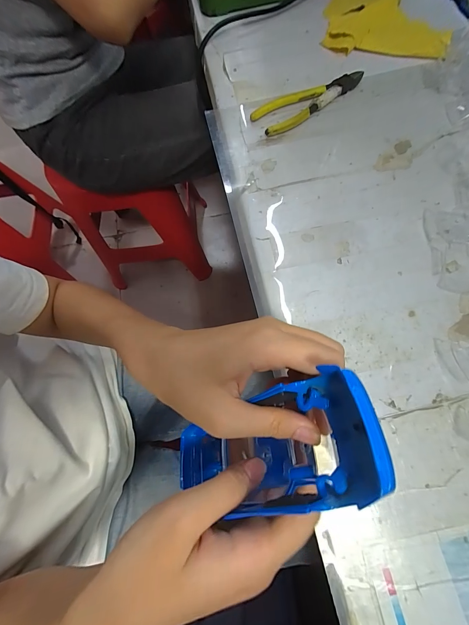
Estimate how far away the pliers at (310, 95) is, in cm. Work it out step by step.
Edges: (252, 121), (362, 71)
Real size parallel to the image plane ≈ 15.1 cm
Apparent size = √((362 - 252)² + (121 - 71)²) = 121 px
Focal length ≈ 290 px
Depth = focal length · real size / apparent size = 290 · 15.1 / 121 = 36.2 cm
